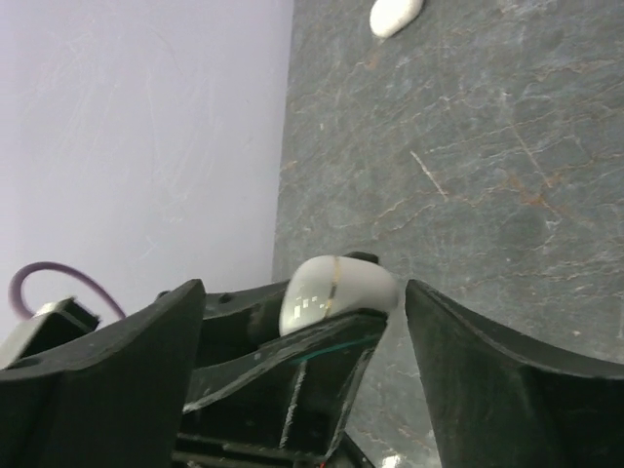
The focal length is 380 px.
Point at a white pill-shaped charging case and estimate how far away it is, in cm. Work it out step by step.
Pixel: (330, 285)
Endpoints: (284, 299), (392, 276)
Apparent span = √((392 - 284)² + (299 - 276)²) = 110 px
Physical span ≈ 4.3 cm
Distance from the camera = focal length × physical span / apparent span = 380 × 4.3 / 110 = 14.9 cm
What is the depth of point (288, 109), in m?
0.651
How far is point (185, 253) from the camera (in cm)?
70.4
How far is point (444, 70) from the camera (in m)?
0.331
